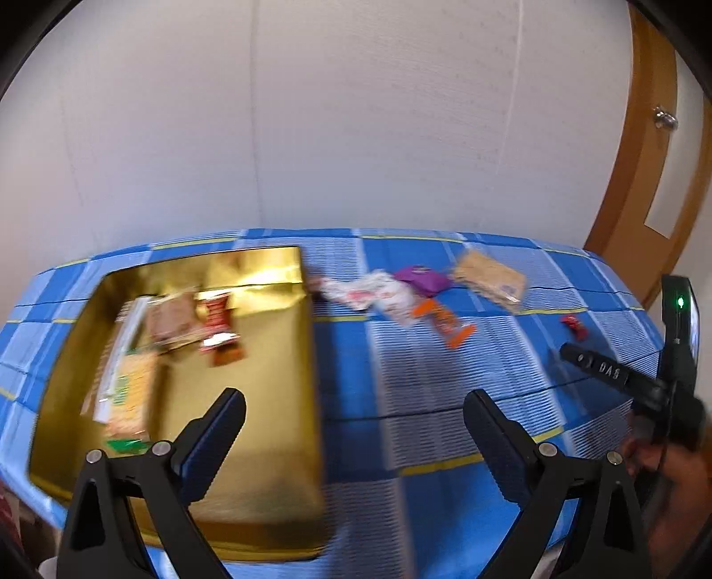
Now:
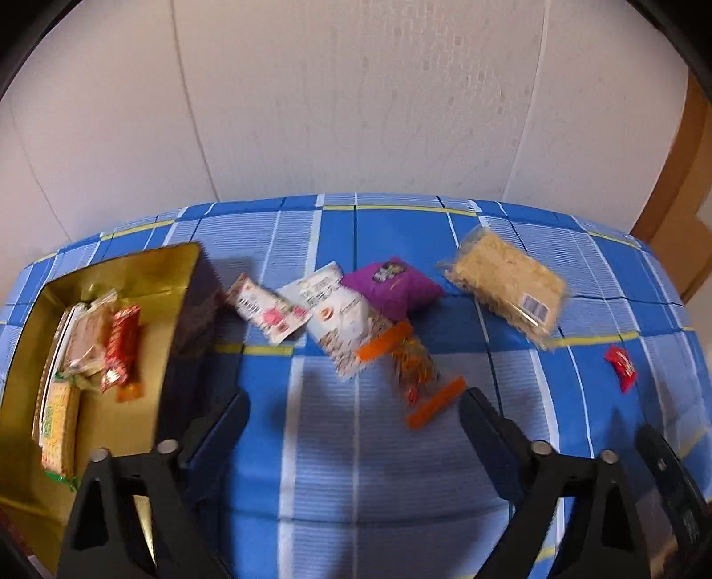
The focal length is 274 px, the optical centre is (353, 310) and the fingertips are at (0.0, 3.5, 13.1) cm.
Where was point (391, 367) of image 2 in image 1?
[431, 320]
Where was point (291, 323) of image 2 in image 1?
[367, 300]
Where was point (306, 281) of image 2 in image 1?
[367, 278]
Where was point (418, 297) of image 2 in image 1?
[440, 284]
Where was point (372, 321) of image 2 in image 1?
[417, 296]
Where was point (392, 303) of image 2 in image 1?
[427, 286]
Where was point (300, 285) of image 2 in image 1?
[363, 280]
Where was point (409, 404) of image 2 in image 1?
[446, 338]
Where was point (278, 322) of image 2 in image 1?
[358, 299]
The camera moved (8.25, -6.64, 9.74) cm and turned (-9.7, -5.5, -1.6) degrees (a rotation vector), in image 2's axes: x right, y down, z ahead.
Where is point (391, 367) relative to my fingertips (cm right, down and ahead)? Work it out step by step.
Match in image 1: (431, 320)
Lens distortion: small
Without the rotation = (431, 320) rotated by (9.7, 5.5, 1.6) degrees = (461, 276)
Disparity in y = 276 - 367 = -91 px
Pixels from centre = 276 - 310 = -34 px
Depth = (focal length * move down - pixels from centre * move ahead) / disparity = (274 * (-6.64) - (-34) * 9.74) / (-91) = (-1819.36 - (-331.16)) / (-91) = -1488.2 / (-91) = 16.4 cm
Right of the camera = (x - centre x) * depth / focal length = (391 - 353) * 16.4 / 274 = 2.3 cm
Down from the camera = (y - centre y) * depth / focal length = (367 - 310) * 16.4 / 274 = 3.4 cm
Offset = (right, down, depth) - fingertips = (2.3, 3.4, 16.4) - (0.0, 3.5, 13.1) = (2.3, -0.1, 3.3) cm
Between the fingers? no
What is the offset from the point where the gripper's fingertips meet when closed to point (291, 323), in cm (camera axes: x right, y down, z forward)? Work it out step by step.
Match in image 1: (367, 300)
Lens distortion: small
Without the rotation = (367, 300) rotated by (9.7, 5.5, 1.6) degrees = (395, 253)
Disparity in x = 395 - 291 = 104 px
Pixels from centre = 395 - 353 = 42 px
Depth = (focal length * move right - pixels from centre * move ahead) / disparity = (274 * 8.25 - 42 * 9.74) / 104 = (2260.5 - 409.08) / 104 = 1851.42 / 104 = 17.8 cm
Right of the camera = (x - centre x) * depth / focal length = (291 - 353) * 17.8 / 274 = -4.0 cm
Down from the camera = (y - centre y) * depth / focal length = (323 - 310) * 17.8 / 274 = 0.8 cm
Offset = (right, down, depth) - fingertips = (-4.0, 0.8, 17.8) - (0.0, 3.5, 13.1) = (-4.0, -2.7, 4.7) cm
Between the fingers? no
